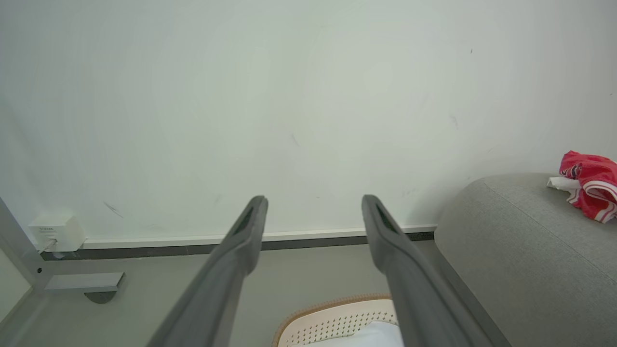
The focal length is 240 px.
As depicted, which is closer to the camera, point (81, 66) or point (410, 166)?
point (81, 66)

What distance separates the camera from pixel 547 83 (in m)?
0.607

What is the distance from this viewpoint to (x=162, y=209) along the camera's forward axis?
63.0 cm

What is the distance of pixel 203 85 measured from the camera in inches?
19.45

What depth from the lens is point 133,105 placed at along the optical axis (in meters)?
0.491

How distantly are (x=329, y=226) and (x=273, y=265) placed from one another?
211 millimetres

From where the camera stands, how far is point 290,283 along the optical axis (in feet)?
2.166

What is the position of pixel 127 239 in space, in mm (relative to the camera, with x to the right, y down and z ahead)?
(-526, 161, 659)

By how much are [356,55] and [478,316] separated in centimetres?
67.4

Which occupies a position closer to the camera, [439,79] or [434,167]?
[439,79]

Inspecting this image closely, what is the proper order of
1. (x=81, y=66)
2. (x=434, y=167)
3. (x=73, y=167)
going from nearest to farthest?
1. (x=81, y=66)
2. (x=73, y=167)
3. (x=434, y=167)

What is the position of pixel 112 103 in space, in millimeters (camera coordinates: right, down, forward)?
(-420, -171, 482)

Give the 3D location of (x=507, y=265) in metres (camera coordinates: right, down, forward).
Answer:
(0.404, 0.167, 0.464)

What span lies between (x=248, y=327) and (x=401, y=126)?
62.8 centimetres

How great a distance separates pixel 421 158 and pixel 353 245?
35.7 cm

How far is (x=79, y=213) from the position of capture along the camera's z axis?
0.596 metres

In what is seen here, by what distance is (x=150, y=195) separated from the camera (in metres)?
0.603

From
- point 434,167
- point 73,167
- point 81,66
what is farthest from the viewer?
point 434,167

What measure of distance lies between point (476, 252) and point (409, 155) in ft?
0.954

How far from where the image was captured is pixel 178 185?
1.975 feet

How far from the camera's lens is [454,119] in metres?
0.624

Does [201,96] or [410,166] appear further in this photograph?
[410,166]

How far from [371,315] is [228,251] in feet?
1.706
